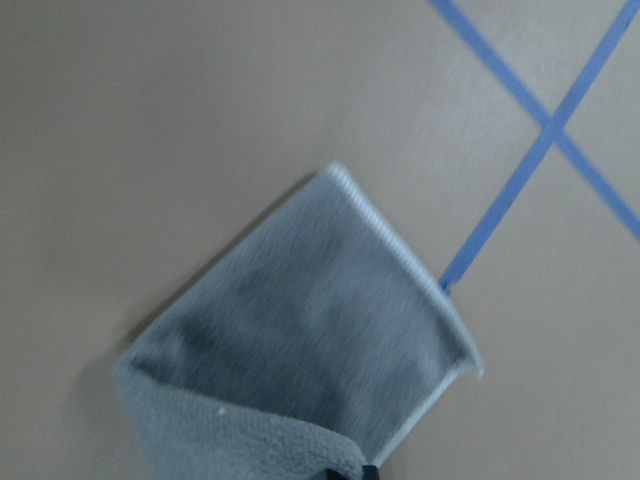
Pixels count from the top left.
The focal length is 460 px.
Depth of the surface at (202, 463) from the viewer, in cm? No need to be exact. -> 18 cm.
How far would I have to move to get from the surface at (429, 325) to the surface at (202, 463) in a straight line, in cm? No need to be exact. -> 12 cm.
what's the real distance the surface at (270, 326) to the surface at (232, 216)
Report lengths in cm. No need to be exact. -> 5 cm.
The surface at (474, 153) is how far from the camera, in cm? No need to be exact. -> 24 cm.
So how far away from us is the surface at (403, 170) in this picture, in cm? No need to be exact. -> 23 cm.
Farther one, the surface at (429, 325) or the surface at (183, 405)? -> The surface at (429, 325).
the depth at the surface at (270, 326), in cm? No need to be exact. -> 21 cm.
Please estimate how far the surface at (474, 153) lies from the surface at (403, 170). Report lengths in cm. No need to be exact. -> 4 cm.
